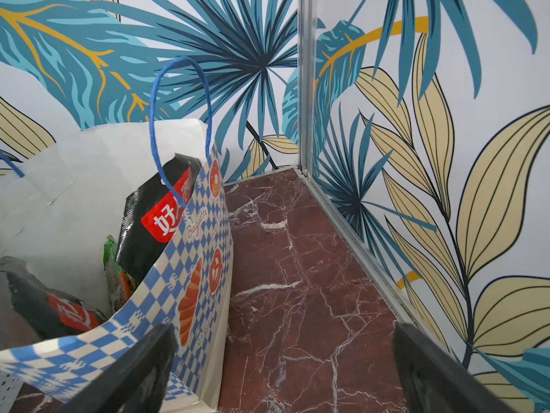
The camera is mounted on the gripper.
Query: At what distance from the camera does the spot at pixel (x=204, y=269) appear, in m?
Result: 0.255 metres
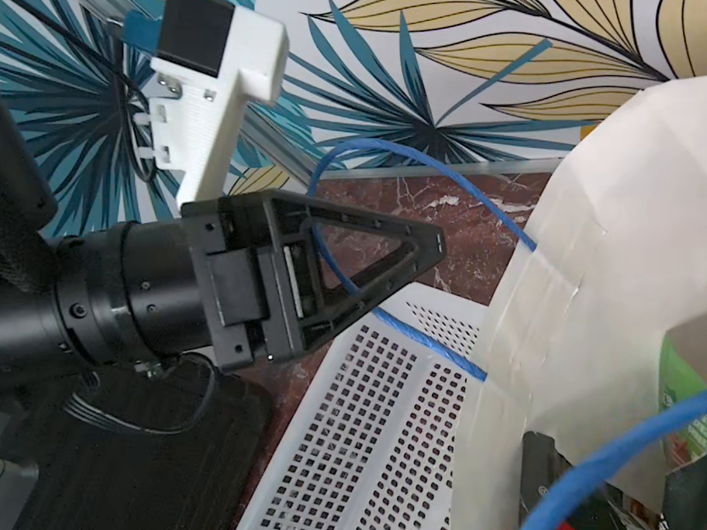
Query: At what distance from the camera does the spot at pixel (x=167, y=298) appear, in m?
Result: 0.244 metres
